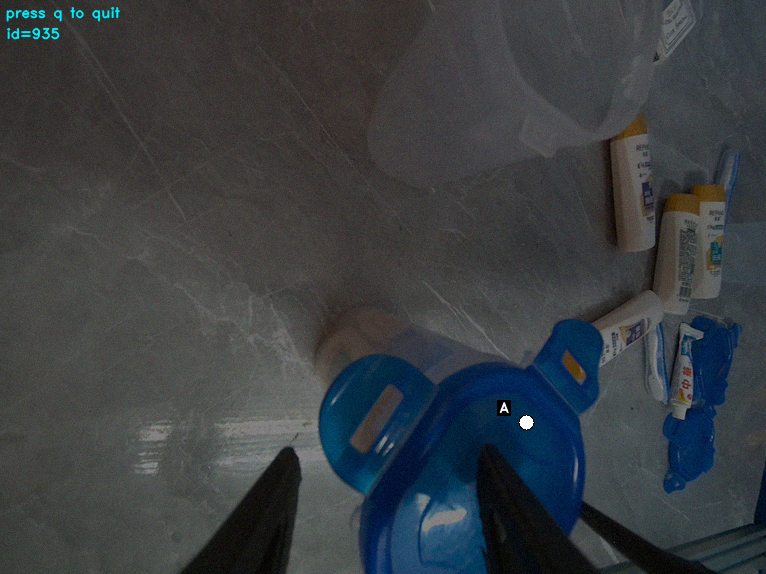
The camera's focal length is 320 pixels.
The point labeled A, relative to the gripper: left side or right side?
right
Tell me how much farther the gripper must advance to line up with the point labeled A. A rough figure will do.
around 11 mm
